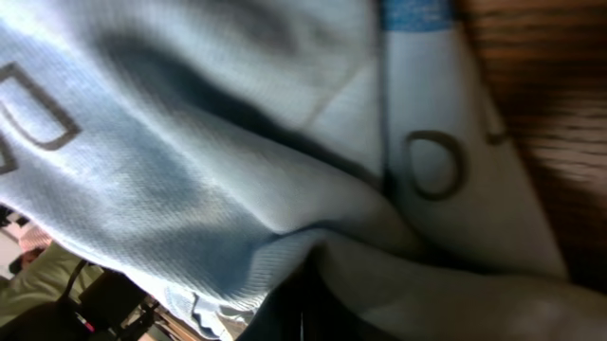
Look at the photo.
distance camera the spot at (x=522, y=299)
Answer in cm. -> Measured from the camera, the spot at (x=522, y=299) is 7.4 cm away.
distance camera the spot at (x=509, y=235)
Answer in cm. -> Measured from the camera, the spot at (x=509, y=235) is 7.3 cm away.
distance camera the spot at (x=169, y=254)
Answer in cm. -> Measured from the camera, the spot at (x=169, y=254) is 9.8 cm away.
